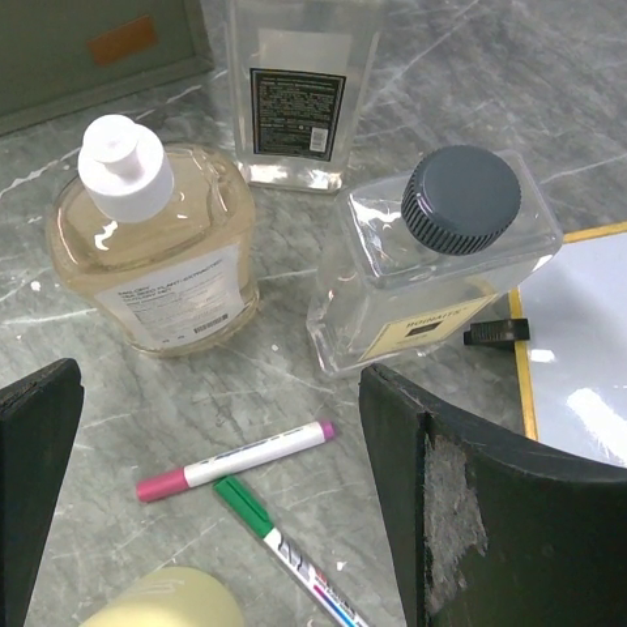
Can you tell how far the green pen is from the camera?
29.9 cm
Estimate the left/right move needed to align the gripper with the whiteboard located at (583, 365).
19.1 cm to the right
Left or right of the gripper: the pink-tipped marker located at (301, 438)?
right
How far into the scene is the whiteboard, counting from the camera?
27.9 cm
How far must you still advance to be level with the pink-tipped marker?
5.4 cm
